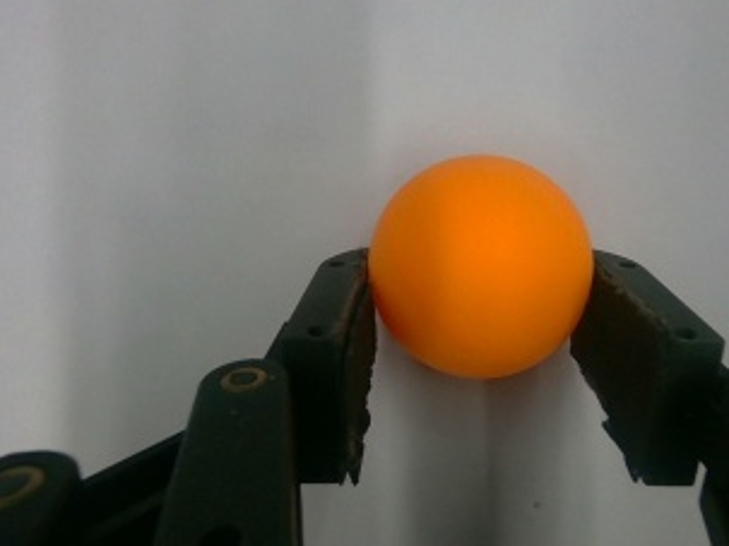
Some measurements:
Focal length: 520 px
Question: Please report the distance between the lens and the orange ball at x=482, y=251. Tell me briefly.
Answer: The orange ball at x=482, y=251 is at a depth of 0.08 m.

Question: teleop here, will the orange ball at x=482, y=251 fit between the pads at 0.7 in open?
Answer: no

